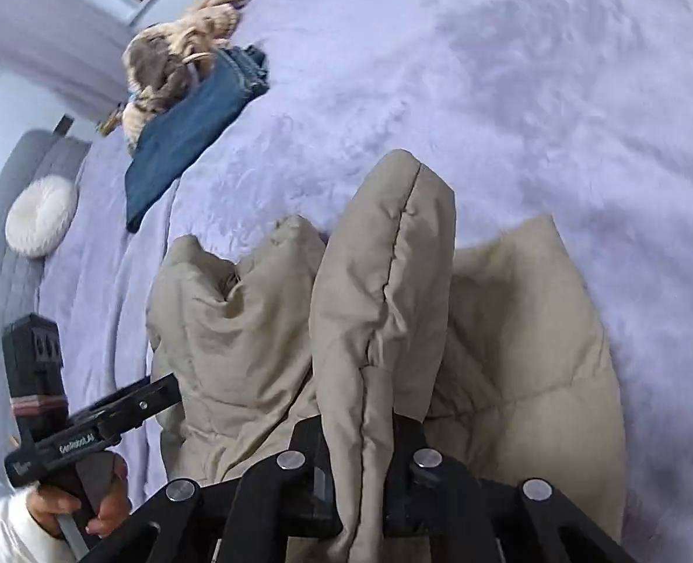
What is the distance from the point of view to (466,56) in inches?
13.03

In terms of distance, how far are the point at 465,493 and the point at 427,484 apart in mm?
12

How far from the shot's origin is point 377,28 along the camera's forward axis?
461mm

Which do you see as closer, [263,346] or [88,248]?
[263,346]

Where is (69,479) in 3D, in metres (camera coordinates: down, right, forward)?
(0.134, -0.195, 0.166)

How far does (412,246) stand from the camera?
10.4 cm

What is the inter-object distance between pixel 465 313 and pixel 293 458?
0.320 feet

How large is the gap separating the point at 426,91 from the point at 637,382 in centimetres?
33.3

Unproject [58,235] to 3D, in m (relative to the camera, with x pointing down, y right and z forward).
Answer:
(-0.196, -1.132, 1.078)

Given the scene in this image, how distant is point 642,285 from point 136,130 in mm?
1007

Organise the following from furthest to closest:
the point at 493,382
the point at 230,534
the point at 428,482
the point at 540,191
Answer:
1. the point at 540,191
2. the point at 493,382
3. the point at 428,482
4. the point at 230,534

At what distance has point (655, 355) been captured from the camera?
15.5 centimetres

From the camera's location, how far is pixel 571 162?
233 millimetres

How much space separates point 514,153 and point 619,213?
0.103m

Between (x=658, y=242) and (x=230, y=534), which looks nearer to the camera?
(x=230, y=534)

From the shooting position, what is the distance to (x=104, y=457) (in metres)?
0.204

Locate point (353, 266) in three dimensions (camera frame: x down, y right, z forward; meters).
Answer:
(-0.004, 0.002, 0.101)

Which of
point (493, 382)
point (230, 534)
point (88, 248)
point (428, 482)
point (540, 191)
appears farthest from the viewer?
point (88, 248)

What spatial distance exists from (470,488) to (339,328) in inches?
2.06

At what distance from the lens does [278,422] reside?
0.163 metres

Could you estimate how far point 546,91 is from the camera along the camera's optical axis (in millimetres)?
267

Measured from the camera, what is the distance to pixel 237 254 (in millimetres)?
421

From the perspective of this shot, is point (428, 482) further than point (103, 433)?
No
